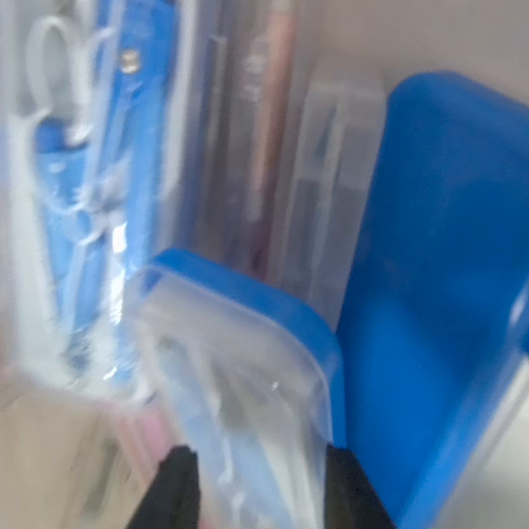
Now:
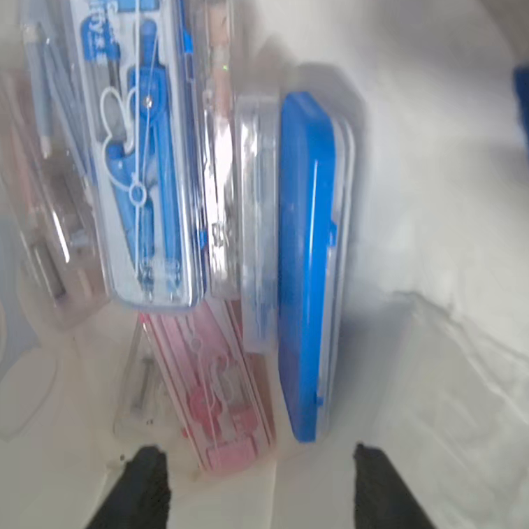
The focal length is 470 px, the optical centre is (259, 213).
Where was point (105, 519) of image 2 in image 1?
on the gripper
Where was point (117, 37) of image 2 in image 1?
out of view
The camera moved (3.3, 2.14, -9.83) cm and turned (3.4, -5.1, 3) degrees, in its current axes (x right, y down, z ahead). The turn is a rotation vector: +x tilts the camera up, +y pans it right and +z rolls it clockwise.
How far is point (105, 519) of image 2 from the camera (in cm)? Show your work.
Same point in image 1: it moves with the camera, so can't triangulate
Depth by eye ≈ 7.4 cm
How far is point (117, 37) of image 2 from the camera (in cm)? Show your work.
Same point in image 1: out of view, so can't triangulate
Depth by eye ≈ 19.1 cm
